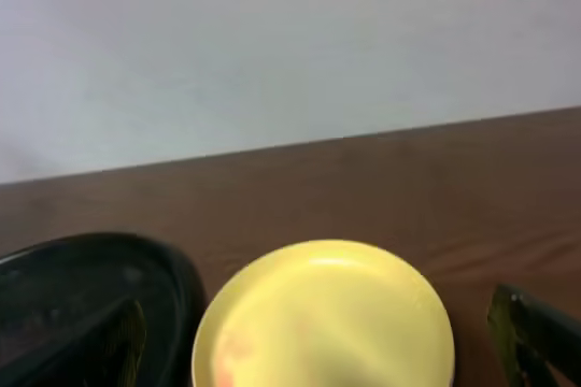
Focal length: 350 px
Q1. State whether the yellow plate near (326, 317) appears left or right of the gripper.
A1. Right

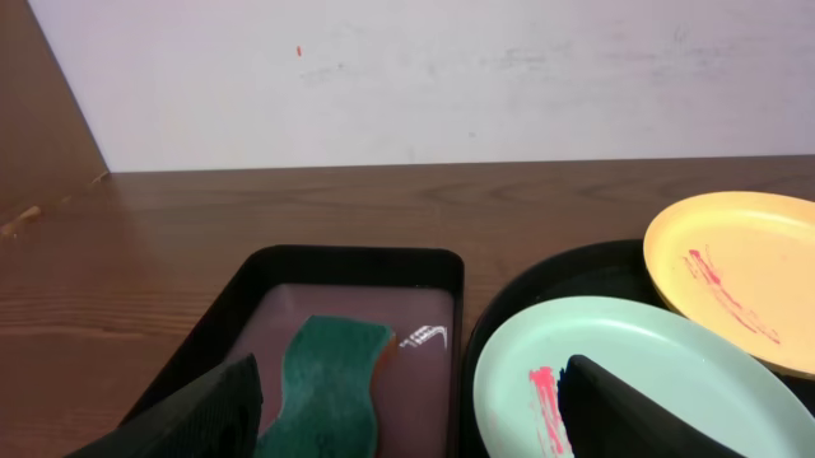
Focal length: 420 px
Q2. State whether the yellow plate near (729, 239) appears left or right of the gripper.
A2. Right

